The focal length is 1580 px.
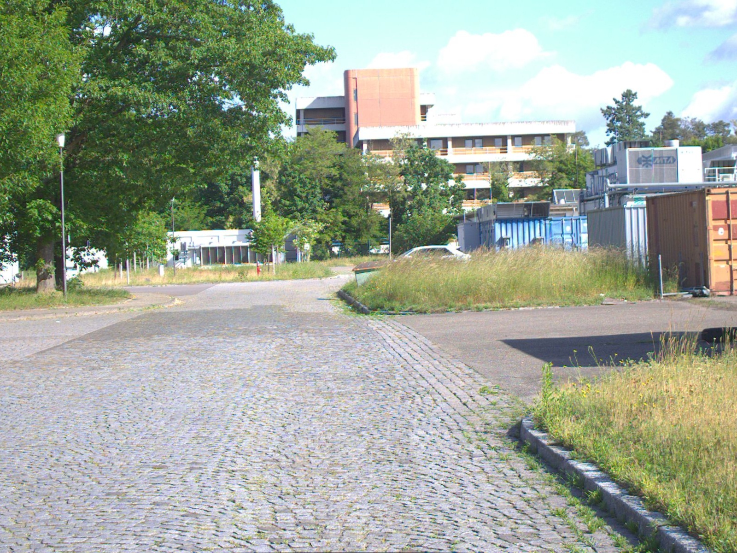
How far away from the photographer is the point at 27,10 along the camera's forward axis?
40894 mm

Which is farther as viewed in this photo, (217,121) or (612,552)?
(217,121)

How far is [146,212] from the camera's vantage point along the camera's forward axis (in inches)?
2282

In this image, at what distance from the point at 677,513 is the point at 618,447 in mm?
2067

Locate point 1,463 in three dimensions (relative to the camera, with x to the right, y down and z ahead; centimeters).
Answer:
(-267, 135, 1146)

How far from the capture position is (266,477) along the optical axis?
419 inches

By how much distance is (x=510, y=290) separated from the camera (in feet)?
122

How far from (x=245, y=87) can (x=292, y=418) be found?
44452 millimetres

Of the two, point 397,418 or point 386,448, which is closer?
point 386,448

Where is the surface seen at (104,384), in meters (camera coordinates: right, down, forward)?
(-3.06, 1.24, 18.24)

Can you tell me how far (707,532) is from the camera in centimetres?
775

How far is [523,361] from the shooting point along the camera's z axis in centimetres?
1997

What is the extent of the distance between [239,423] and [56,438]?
163 cm

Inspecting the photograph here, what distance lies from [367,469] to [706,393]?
291cm

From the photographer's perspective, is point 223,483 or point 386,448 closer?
point 223,483

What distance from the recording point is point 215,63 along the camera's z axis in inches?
2002

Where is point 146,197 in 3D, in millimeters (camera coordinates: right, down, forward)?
(-8087, -2880, 57391)

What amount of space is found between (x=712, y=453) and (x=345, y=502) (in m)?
2.22

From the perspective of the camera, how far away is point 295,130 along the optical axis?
52796 mm

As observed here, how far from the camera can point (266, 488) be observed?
1009 centimetres

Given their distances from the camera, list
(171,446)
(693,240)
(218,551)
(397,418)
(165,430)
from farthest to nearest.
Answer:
(693,240) > (397,418) > (165,430) > (171,446) > (218,551)

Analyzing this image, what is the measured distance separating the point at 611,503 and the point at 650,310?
22876mm

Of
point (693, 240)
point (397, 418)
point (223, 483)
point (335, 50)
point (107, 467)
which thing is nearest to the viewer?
point (223, 483)
